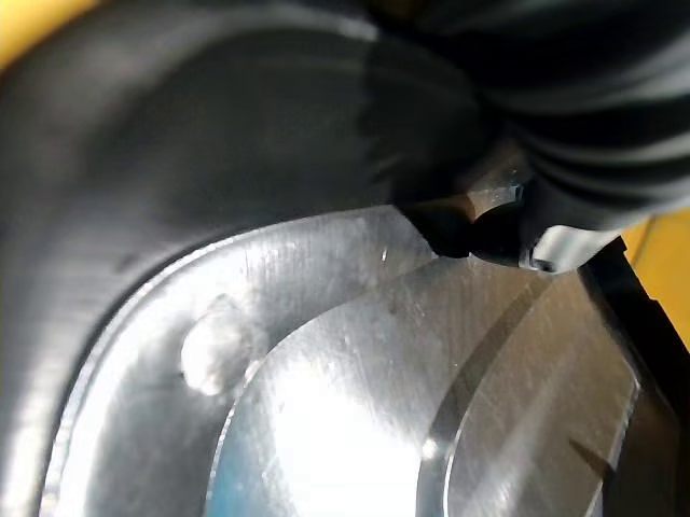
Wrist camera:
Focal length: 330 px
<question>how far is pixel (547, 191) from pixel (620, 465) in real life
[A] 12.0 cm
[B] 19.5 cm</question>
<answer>A</answer>
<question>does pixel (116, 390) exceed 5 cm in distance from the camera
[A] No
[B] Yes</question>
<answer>B</answer>
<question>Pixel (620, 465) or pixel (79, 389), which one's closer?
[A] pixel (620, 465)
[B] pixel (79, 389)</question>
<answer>B</answer>
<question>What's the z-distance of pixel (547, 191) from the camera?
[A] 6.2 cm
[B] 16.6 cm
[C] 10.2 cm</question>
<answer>A</answer>
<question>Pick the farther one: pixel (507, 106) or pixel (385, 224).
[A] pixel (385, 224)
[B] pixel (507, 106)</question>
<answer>A</answer>
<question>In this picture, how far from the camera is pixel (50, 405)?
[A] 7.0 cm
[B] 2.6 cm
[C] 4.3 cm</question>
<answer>A</answer>
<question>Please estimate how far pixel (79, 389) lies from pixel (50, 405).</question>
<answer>0.6 cm</answer>
